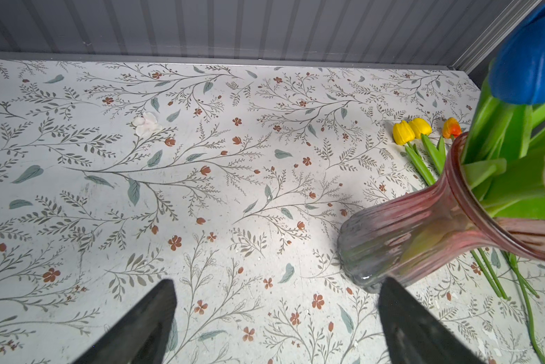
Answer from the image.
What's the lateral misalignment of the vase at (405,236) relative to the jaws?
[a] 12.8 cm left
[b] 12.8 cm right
[b] 12.8 cm right
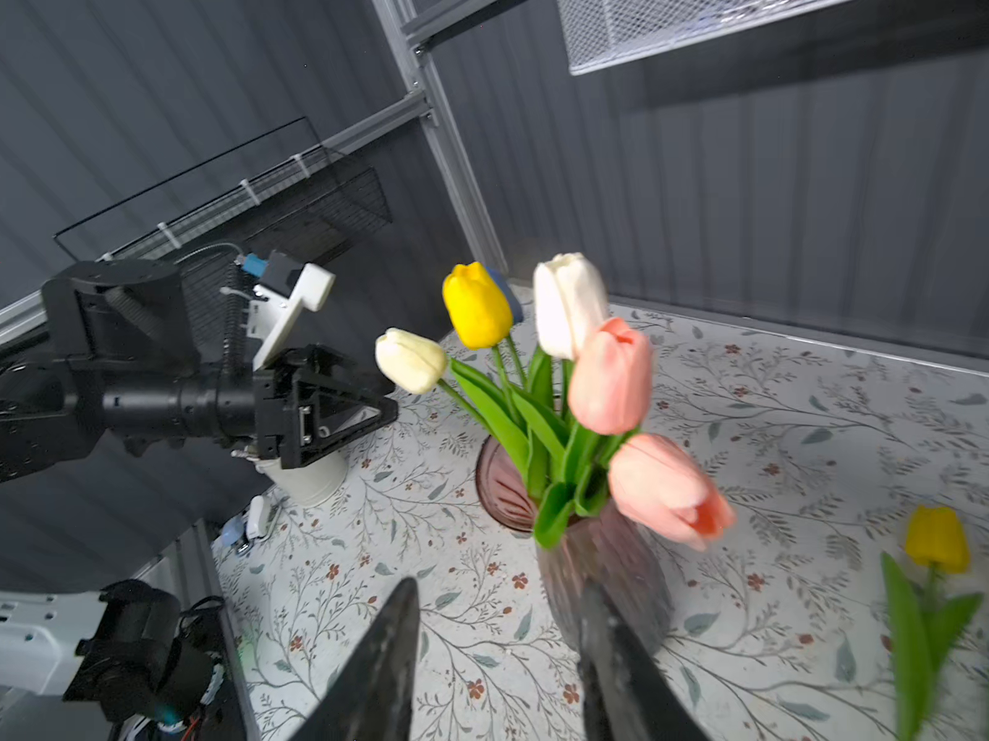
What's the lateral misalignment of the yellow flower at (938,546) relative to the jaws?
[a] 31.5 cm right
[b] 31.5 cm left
[a] 31.5 cm right
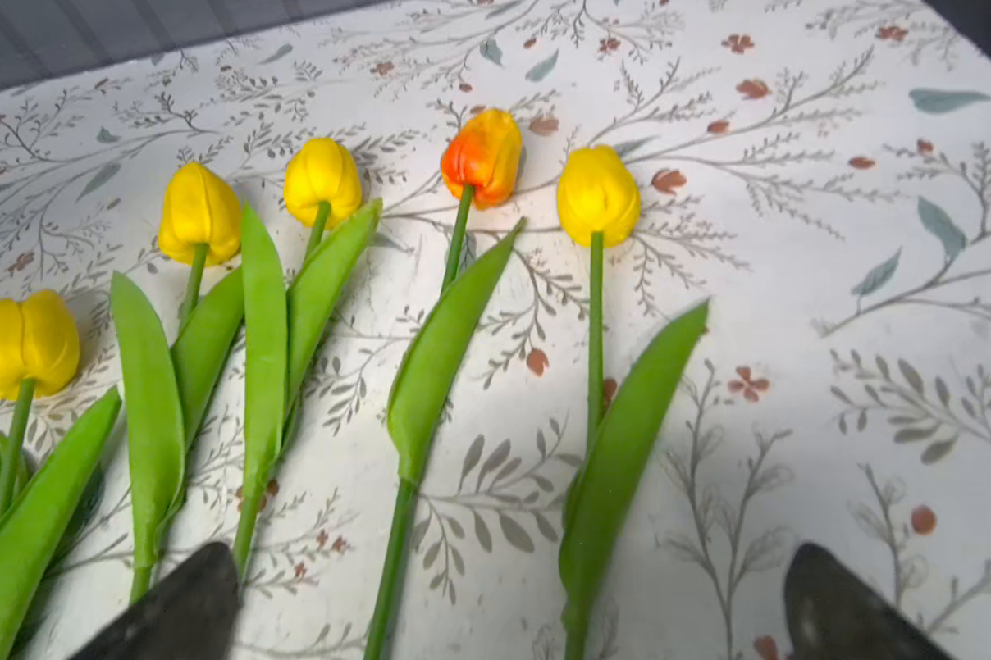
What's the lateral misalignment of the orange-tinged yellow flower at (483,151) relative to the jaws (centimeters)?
1.6 cm left
